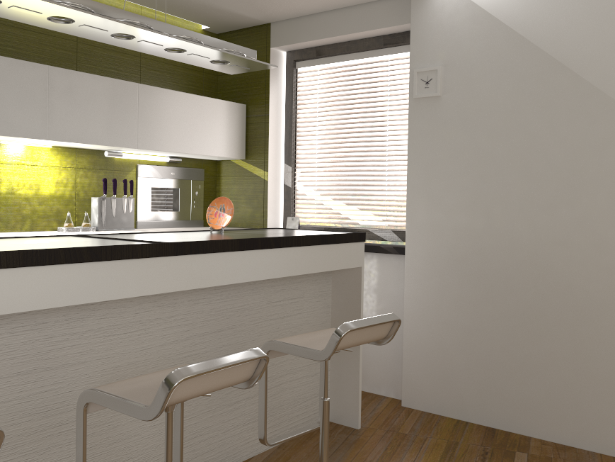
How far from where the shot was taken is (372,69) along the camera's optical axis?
537 inches

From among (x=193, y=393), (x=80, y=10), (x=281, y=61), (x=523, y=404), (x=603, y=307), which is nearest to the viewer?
(x=193, y=393)

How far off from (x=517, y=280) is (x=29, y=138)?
289 centimetres

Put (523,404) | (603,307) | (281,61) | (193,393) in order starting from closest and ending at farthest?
(193,393) < (603,307) < (523,404) < (281,61)

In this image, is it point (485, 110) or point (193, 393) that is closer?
point (193, 393)

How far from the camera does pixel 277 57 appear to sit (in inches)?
192

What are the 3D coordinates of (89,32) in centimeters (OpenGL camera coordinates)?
(-90, 82, -255)

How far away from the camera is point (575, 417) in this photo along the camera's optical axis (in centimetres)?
346

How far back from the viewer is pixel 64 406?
2.33 m

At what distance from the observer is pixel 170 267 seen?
2446 millimetres

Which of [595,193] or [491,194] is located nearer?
[595,193]

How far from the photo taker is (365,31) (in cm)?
430

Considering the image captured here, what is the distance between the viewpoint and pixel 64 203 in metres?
4.06

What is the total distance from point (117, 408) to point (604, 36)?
3.02 m

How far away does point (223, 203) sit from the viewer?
3364 mm

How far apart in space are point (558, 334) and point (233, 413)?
1.82 meters

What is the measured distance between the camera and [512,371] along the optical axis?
144 inches

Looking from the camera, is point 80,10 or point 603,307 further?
point 603,307

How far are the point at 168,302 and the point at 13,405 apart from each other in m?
0.75

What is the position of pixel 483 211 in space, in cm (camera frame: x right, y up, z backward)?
(103, 12, -373)

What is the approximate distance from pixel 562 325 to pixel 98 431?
8.06ft

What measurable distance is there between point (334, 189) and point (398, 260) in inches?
32.6

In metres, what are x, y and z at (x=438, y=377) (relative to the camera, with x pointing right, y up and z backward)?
(0.81, -0.90, -3.93)
